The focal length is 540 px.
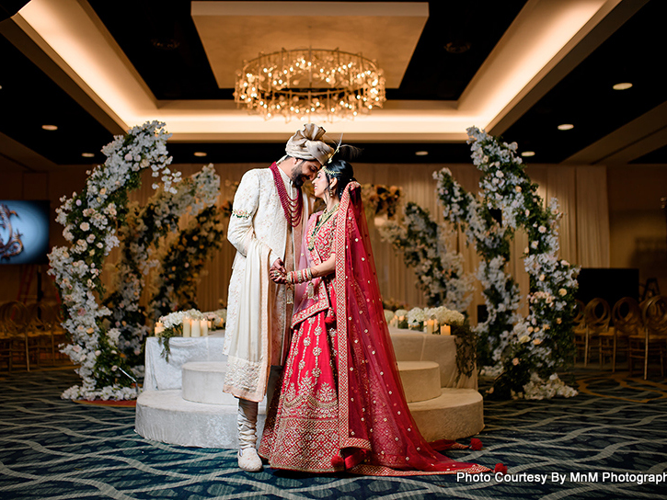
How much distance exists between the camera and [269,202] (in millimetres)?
3179

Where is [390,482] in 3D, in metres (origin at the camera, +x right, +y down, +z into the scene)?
(0.30, 1.22, 2.83)

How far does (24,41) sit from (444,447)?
18.2 ft

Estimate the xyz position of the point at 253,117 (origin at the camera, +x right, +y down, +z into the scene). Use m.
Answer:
(-1.45, -2.41, 9.75)

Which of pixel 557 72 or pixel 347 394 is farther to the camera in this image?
pixel 557 72

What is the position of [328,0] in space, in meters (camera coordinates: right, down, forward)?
(-0.05, -2.77, 5.98)

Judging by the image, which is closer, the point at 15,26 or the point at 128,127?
the point at 15,26

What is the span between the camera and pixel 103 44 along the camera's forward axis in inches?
257

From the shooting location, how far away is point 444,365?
4.68 meters

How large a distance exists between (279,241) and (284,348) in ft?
2.08

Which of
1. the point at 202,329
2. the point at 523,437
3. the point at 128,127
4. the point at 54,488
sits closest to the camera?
the point at 54,488

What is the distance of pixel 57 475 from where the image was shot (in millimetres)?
2941

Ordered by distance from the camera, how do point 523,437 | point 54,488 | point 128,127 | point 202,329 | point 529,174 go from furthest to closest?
1. point 529,174
2. point 128,127
3. point 202,329
4. point 523,437
5. point 54,488

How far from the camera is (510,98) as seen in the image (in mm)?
8499

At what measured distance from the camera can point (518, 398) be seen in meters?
5.33

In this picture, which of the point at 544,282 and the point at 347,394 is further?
the point at 544,282

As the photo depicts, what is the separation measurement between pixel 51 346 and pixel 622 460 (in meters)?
7.54

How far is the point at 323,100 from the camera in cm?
775

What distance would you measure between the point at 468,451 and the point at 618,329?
15.7ft

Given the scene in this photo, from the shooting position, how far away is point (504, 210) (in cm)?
568

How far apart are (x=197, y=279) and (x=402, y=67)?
13.3 ft

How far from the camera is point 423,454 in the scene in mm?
3013

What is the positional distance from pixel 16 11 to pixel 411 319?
4.33 metres
